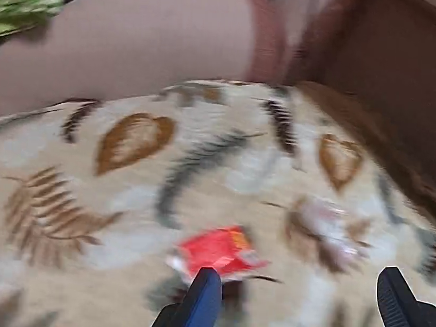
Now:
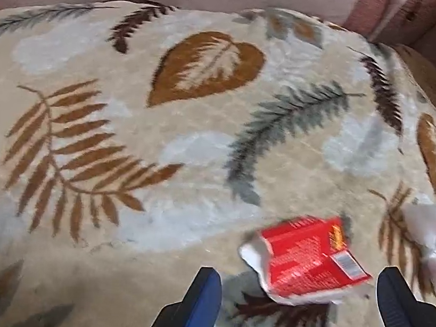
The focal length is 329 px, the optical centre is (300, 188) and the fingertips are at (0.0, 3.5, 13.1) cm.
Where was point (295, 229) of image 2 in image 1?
[204, 238]
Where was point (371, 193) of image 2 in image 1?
[266, 204]
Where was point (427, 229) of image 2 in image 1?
[318, 221]
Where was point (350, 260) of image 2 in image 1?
[252, 254]
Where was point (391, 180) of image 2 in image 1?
[284, 191]
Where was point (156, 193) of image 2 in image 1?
[108, 232]
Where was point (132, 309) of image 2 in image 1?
[101, 308]
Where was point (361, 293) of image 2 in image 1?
[264, 277]
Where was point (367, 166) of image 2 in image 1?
[260, 186]
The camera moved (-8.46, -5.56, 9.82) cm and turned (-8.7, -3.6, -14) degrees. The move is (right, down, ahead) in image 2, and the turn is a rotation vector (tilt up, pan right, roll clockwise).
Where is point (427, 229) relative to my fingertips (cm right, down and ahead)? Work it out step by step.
In image 1: (318, 221)
Lens distortion: too large to triangulate
Depth by eye ~ 32.2 cm
Right of the camera ~ 13.2 cm
Down from the camera ~ 4.3 cm
From the fingertips = (right, down, depth) - fingertips = (13.2, 4.3, 32.2) - (0.0, 3.5, 13.1) = (13.2, 0.8, 19.1) cm
If I closed now, would that point be between the fingertips? no
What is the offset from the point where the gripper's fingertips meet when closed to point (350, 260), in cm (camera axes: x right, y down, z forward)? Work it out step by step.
In image 1: (252, 254)
Lens distortion: small
With the camera's turn undone = (252, 254) rotated by (8.7, 3.6, 14) degrees = (265, 193)
Parallax in x = 265 - 350 = -85 px
Pixels from centre = 265 - 300 = -35 px
Depth = (focal length * move right - pixels from centre * move ahead) / parallax = (329 * (-8.46) - (-35) * 9.82) / (-85) = (-2783.34 - (-343.7)) / (-85) = -2439.64 / (-85) = 28.7 cm
Right of the camera ~ 4.5 cm
Down from the camera ~ 6.4 cm
From the fingertips = (right, down, depth) - fingertips = (4.5, 6.4, 28.7) - (0.0, 3.5, 13.1) = (4.5, 2.9, 15.6) cm
If I closed now, would that point be between the fingertips? no
